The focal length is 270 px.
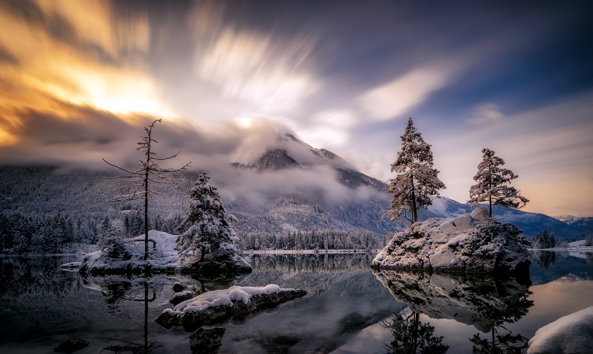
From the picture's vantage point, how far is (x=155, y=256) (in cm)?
3502

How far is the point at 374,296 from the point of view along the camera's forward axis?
57.0 feet

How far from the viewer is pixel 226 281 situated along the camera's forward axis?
79.2ft

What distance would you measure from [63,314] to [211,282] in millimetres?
11425

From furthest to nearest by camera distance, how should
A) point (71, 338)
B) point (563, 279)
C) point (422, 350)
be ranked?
point (563, 279), point (71, 338), point (422, 350)

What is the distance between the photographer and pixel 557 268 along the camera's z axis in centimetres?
3564

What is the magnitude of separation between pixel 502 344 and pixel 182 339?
34.3 ft

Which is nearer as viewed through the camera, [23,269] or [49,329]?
[49,329]

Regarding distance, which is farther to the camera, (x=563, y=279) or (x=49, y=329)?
(x=563, y=279)

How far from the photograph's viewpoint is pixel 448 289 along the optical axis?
61.0 ft

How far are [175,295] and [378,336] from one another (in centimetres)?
1090

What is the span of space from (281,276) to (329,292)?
12.3 m

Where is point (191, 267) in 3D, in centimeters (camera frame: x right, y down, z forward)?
(-1293, 1121, 3321)

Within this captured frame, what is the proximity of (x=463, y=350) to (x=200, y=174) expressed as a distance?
109ft

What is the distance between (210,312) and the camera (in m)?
12.0

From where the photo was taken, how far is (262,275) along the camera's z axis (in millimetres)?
31799

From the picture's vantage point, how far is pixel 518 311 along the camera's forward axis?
12.5m

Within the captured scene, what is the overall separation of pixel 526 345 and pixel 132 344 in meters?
12.5

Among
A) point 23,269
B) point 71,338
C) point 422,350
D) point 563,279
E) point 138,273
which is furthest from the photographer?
point 23,269

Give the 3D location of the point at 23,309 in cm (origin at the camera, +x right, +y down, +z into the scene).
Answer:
(-1446, 706, 1430)

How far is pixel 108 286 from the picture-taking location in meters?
21.8

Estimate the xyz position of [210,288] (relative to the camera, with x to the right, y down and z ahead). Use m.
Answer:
(-6.39, 8.32, 20.12)
